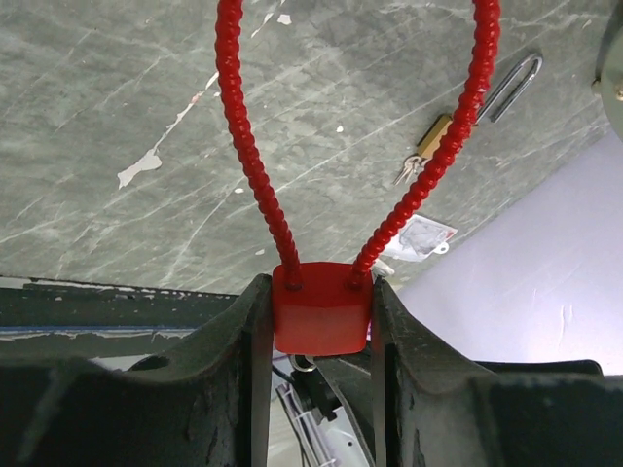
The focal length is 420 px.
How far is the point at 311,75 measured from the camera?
0.284 metres

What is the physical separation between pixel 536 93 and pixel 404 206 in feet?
1.378

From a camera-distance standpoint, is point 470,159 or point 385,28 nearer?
point 385,28

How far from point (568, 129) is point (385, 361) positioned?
0.600 metres

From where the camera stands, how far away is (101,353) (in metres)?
0.445

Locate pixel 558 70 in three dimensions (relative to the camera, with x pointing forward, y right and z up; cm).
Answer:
(42.0, 26.0, 17.2)

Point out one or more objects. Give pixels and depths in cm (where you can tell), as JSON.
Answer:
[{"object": "brass lock", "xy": [433, 138]}, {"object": "padlock", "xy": [320, 310], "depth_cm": 13.0}]

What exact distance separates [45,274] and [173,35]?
0.684 feet

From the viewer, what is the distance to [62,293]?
0.349m

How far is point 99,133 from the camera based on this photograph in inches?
9.88

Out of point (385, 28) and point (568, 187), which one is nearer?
point (385, 28)

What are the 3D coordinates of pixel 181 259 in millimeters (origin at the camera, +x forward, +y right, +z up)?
(386, -115, -23)

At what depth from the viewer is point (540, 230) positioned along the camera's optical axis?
722 millimetres

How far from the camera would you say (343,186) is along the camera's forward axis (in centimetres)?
41.0

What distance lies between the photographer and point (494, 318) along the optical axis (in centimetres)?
74.1

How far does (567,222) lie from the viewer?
0.700 metres

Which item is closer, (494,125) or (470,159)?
(494,125)

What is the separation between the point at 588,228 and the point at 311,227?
0.529 meters
